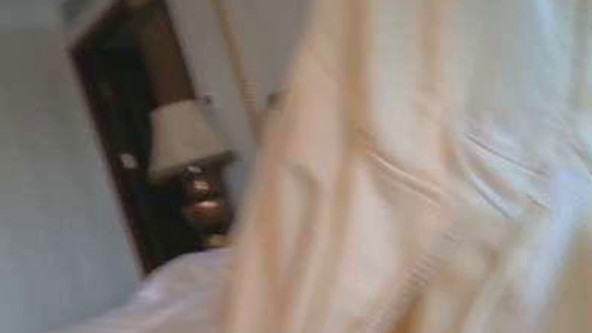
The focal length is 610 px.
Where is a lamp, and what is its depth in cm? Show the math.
Position in the image: (190, 152)
Edge pixels: (190, 100), (190, 223)
Size in the image = 223 - 100 = 123 px
Real size ≈ 58.1 cm
Distance = focal length · real size / size in the image = 610 · 58.1 / 123 = 288.1 cm
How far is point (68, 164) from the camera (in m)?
3.925
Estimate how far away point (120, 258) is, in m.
4.033
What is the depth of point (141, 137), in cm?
404.5
